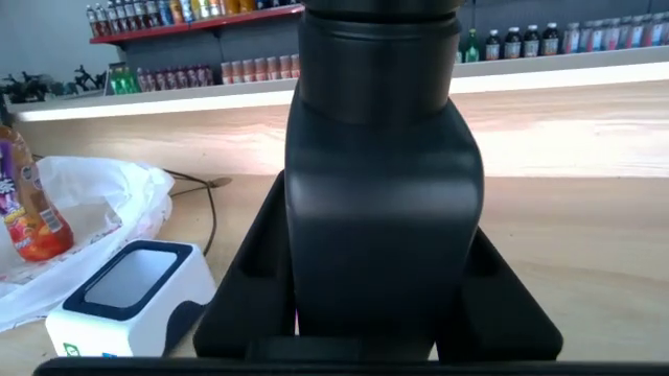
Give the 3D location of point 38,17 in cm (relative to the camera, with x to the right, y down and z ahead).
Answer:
(-261.8, -151.6, 303.3)

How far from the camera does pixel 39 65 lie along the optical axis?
3.23 metres

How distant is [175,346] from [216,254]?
15.3 centimetres

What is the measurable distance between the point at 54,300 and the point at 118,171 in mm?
254

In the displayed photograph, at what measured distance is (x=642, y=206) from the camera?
1.390 feet

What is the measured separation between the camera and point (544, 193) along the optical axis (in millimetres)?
481

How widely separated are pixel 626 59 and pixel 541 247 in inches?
8.78

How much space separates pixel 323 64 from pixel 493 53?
1.79 meters

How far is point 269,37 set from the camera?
2020 mm

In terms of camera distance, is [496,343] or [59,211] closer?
[496,343]

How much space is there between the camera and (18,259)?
0.49 meters

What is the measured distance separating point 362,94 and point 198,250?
1.052ft

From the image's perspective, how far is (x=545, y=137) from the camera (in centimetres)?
49.4

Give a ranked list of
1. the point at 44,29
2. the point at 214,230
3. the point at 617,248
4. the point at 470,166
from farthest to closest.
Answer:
the point at 44,29
the point at 214,230
the point at 617,248
the point at 470,166

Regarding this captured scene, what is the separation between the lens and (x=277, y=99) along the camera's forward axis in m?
0.48

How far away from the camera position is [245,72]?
2.00 meters

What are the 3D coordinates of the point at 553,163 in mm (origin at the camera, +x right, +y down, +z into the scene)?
(326, -36, 508)

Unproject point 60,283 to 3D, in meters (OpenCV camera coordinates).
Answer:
(-0.307, 0.107, 0.384)

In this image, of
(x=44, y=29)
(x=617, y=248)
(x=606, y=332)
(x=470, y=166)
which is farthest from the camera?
(x=44, y=29)

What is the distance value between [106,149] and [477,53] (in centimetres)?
160.6

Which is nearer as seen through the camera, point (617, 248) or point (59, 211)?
point (617, 248)

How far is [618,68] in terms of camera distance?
347 millimetres

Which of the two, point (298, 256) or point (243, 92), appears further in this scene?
point (243, 92)
